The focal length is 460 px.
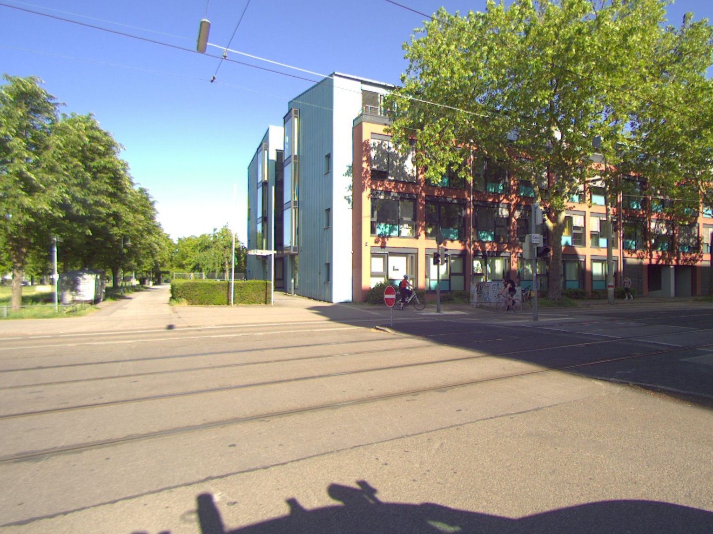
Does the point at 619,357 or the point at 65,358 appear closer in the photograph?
the point at 619,357

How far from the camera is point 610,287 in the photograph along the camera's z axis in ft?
109

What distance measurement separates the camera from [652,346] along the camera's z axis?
28.8ft

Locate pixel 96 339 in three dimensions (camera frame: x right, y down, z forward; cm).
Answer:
(-626, 167, 1138)

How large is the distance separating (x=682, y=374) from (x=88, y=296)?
2271cm

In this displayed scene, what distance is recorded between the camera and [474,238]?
29.8 meters

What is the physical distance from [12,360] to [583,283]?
34.8 metres

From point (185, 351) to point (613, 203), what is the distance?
36659mm

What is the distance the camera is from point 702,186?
35478 millimetres

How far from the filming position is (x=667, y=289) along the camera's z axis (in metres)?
39.1

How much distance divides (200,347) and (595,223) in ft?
111

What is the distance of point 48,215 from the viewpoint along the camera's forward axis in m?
19.5

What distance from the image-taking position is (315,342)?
9759mm

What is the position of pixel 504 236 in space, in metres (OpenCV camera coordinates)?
(10.28, -2.06, 31.32)

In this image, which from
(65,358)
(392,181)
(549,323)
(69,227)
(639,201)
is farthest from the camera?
(639,201)

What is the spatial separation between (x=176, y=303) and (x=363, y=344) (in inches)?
659

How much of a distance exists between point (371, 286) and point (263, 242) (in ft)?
63.4

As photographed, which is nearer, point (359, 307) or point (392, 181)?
point (359, 307)

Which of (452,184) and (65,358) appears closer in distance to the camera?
(65,358)

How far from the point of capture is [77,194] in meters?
19.0

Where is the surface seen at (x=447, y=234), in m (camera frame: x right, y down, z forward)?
(5.91, -2.00, 29.29)

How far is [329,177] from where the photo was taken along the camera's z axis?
27.7 m

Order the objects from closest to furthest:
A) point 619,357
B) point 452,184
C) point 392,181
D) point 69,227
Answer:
1. point 619,357
2. point 69,227
3. point 392,181
4. point 452,184
